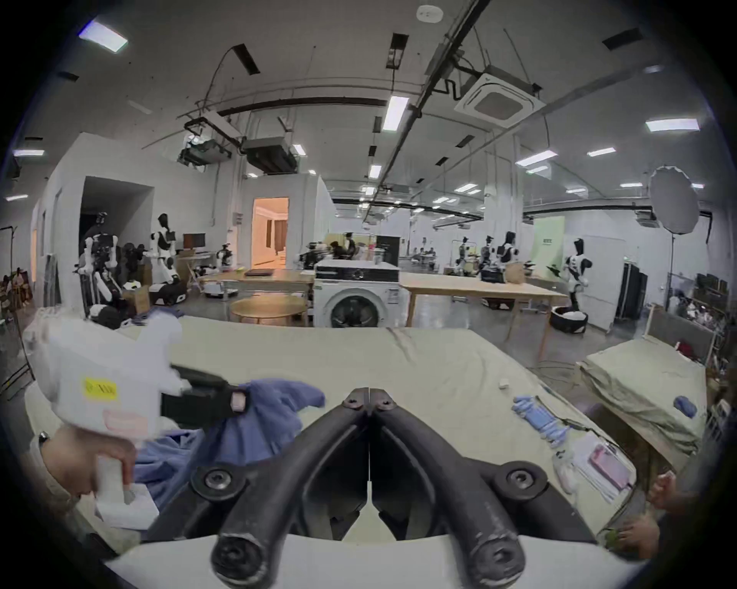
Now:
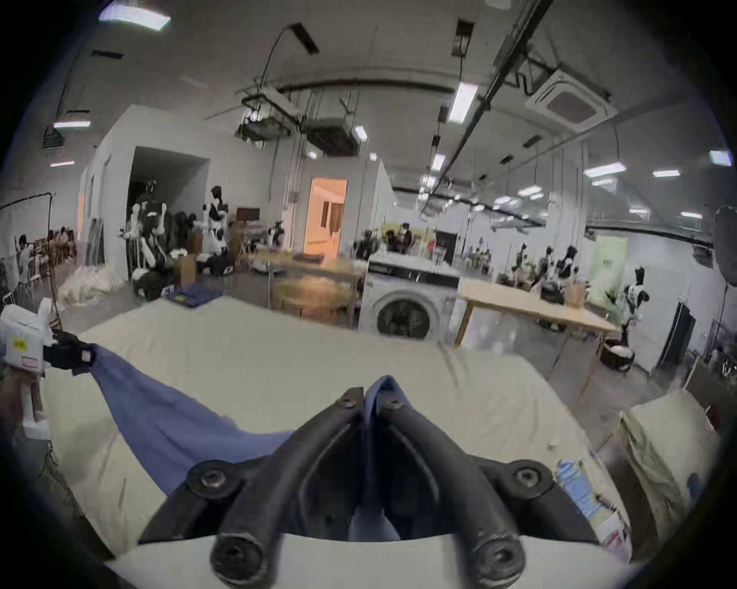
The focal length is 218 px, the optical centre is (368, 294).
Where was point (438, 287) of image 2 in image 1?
[380, 280]
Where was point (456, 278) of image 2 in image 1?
[396, 271]
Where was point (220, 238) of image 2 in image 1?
[170, 267]
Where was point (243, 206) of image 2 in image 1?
[189, 232]
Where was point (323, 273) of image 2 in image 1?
[274, 285]
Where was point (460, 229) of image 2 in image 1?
[403, 232]
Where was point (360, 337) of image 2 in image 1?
[318, 331]
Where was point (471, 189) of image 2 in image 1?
[409, 193]
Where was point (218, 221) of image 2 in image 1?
[166, 249]
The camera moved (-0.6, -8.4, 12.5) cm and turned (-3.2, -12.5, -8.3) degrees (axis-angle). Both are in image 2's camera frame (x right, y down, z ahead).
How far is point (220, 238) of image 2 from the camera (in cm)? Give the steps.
Match in image 1: (170, 267)
Lens distortion: too large to triangulate
Depth by eye ≈ 320.2 cm
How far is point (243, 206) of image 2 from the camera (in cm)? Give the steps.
Match in image 1: (189, 232)
Lens distortion: too large to triangulate
Depth by eye ≈ 479.8 cm
